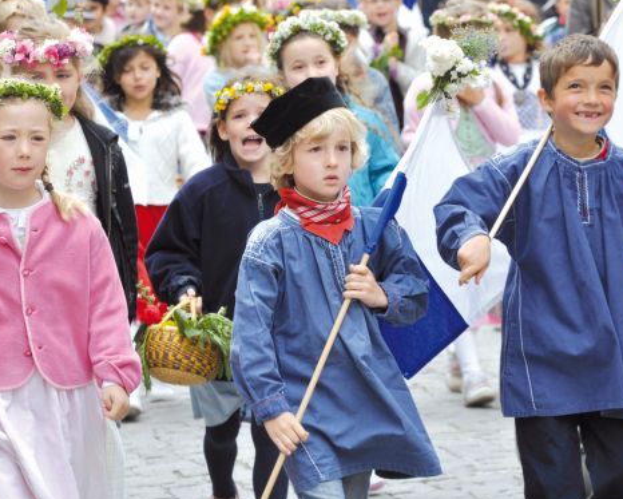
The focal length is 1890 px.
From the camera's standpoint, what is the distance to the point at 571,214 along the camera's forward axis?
5425 millimetres

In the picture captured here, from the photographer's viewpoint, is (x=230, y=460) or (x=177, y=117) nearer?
(x=230, y=460)

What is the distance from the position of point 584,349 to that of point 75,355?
4.76ft

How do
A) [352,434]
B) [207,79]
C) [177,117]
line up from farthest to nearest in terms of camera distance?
[207,79] > [177,117] > [352,434]

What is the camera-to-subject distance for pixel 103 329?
542 centimetres

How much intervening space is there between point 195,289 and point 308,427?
1.26 m

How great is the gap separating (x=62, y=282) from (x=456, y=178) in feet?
4.25

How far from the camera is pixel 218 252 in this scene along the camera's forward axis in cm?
655

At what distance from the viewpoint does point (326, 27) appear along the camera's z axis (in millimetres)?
7565

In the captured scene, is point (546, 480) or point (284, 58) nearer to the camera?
point (546, 480)

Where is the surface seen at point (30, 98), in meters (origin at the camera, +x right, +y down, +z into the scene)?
(-0.82, -0.44, 5.49)

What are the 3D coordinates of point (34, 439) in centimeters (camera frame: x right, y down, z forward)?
(-78, 54, 534)

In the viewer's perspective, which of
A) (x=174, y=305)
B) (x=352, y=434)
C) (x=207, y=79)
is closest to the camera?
(x=352, y=434)

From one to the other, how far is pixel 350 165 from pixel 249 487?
2.37 metres

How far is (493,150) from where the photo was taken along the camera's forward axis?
9.42 meters

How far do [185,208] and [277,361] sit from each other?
134 cm

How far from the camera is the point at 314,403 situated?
17.4ft

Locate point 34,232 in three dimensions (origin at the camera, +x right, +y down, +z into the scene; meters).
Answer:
(-0.79, -0.05, 5.39)

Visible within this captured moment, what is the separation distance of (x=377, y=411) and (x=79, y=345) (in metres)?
0.88

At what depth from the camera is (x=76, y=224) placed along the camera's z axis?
18.0 feet

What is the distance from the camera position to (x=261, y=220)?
21.5ft

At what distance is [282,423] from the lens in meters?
5.17
